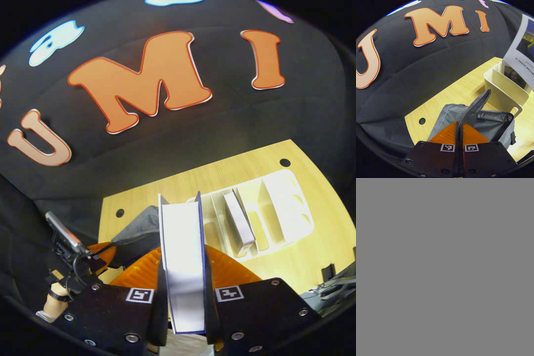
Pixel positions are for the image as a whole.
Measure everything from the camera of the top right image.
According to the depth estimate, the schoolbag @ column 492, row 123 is 27.5 centimetres from the camera.
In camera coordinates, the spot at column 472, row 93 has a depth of 49.1 centimetres.
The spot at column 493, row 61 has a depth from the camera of 66.7 centimetres.
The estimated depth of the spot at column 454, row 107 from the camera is 42.3 centimetres.
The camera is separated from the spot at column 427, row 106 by 54.9 centimetres.
